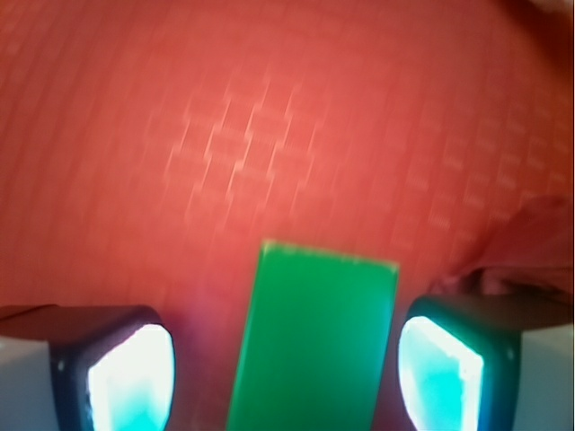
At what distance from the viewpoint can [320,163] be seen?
0.090m

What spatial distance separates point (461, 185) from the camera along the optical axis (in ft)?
0.293

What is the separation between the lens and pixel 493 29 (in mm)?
92

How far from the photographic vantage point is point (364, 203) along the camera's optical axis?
0.089 m

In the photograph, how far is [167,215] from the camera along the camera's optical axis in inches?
3.49

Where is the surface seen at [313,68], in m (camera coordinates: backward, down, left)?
(-0.091, -0.047, -0.012)

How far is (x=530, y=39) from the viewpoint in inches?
3.60

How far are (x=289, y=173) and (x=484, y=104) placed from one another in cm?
6.8

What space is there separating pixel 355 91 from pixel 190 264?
0.073 m

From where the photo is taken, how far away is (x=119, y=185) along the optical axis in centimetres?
8.9

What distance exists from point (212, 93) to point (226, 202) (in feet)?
0.112

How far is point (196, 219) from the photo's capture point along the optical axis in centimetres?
8.9

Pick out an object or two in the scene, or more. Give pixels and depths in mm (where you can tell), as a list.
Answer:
- red tray [270,126]: 90 mm
- green block [314,340]

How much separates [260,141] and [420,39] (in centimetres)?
6.2

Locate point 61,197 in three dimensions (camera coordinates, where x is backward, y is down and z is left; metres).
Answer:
(-0.089, -0.007, 0.066)
